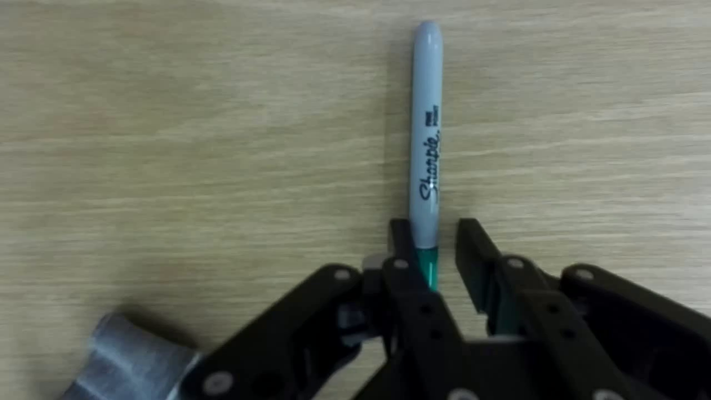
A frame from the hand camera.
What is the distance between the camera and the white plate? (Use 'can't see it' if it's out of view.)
can't see it
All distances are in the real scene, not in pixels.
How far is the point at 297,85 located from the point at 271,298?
approximately 95 millimetres
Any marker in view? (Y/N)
Y
